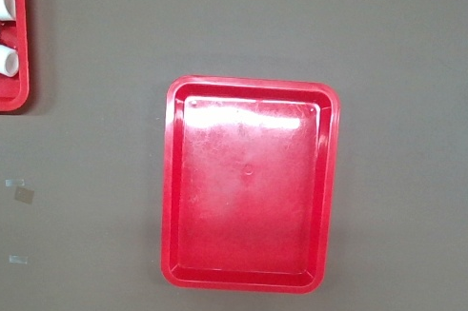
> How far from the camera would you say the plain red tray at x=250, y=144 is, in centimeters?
59.5 cm
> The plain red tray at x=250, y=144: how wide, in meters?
0.261 m
